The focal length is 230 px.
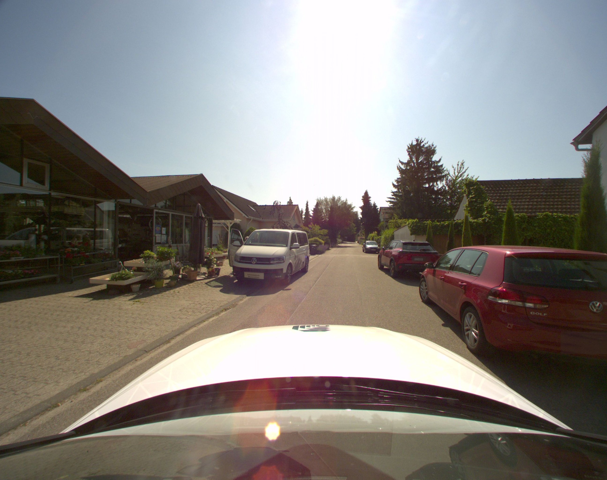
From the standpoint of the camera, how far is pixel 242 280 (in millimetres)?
7766

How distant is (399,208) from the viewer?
133 ft

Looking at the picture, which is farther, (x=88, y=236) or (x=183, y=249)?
(x=183, y=249)

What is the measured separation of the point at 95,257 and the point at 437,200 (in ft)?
136

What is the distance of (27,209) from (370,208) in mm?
51299

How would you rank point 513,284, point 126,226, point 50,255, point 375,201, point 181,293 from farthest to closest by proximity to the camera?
point 375,201 > point 126,226 > point 50,255 > point 181,293 > point 513,284

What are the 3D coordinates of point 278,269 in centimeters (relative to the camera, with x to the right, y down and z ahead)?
(-94, 97, 720)

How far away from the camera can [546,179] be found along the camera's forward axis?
47.9 ft

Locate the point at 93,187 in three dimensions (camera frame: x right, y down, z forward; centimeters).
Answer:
(-780, -183, 828)

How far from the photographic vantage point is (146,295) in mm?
5737

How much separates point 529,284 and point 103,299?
305 inches

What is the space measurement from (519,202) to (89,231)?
21197 millimetres

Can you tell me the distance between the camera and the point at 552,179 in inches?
572

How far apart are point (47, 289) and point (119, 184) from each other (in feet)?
12.3

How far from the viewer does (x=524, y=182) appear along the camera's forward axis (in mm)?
14534

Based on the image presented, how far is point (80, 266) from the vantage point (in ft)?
25.6

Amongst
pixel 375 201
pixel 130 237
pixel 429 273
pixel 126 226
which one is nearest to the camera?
pixel 429 273

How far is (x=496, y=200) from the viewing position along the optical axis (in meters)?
13.6

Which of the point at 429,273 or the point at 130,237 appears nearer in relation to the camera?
the point at 429,273

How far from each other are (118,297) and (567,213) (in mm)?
19519

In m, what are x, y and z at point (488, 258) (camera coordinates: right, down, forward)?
(2.49, 0.26, 3.14)

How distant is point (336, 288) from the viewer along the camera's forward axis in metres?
6.71

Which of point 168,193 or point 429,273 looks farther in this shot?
point 168,193
